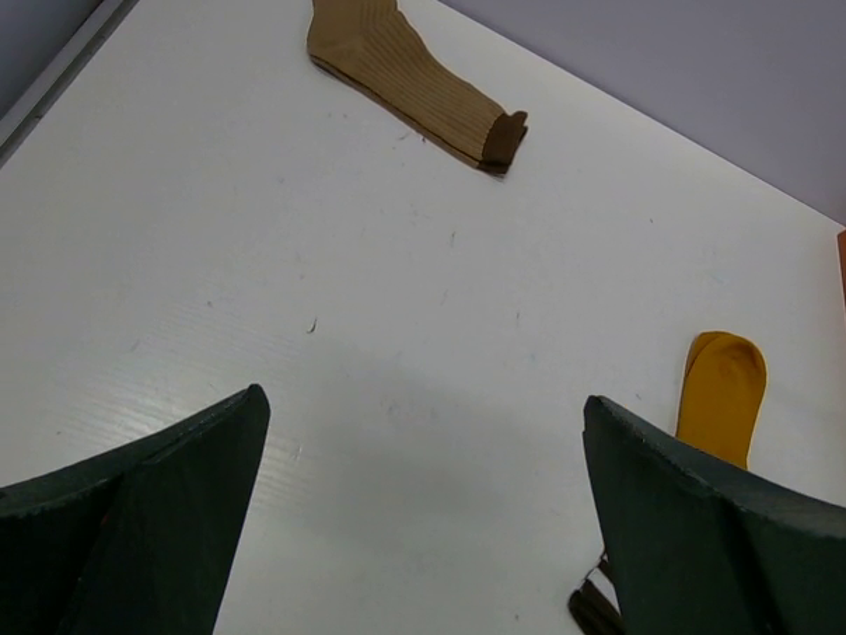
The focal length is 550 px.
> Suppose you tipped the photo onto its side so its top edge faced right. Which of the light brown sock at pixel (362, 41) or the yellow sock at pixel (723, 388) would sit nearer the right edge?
the light brown sock
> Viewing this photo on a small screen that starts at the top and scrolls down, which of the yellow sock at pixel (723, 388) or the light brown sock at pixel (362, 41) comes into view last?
the yellow sock
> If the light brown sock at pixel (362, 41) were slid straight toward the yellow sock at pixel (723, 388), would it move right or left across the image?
right
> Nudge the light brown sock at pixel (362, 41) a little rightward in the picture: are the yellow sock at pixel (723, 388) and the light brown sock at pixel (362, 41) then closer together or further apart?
closer together
